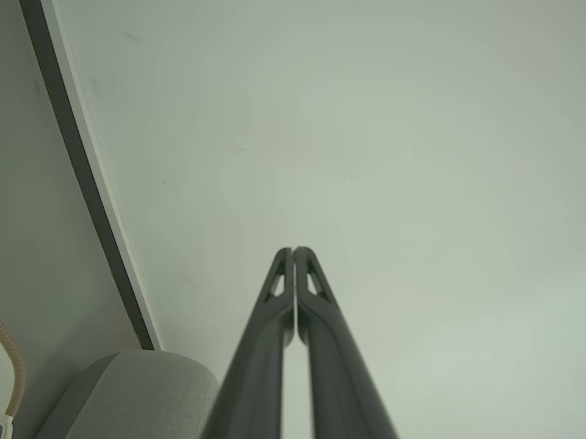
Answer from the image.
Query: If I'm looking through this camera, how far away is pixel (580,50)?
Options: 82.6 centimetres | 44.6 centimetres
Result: 44.6 centimetres
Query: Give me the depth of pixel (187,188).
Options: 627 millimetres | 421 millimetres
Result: 627 millimetres
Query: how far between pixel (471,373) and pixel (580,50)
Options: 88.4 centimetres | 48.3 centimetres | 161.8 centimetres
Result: 88.4 centimetres
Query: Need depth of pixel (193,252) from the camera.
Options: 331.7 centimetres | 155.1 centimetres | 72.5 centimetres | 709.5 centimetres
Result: 72.5 centimetres
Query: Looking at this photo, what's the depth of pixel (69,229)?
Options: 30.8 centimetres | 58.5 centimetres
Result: 58.5 centimetres
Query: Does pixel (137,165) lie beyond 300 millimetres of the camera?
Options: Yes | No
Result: Yes
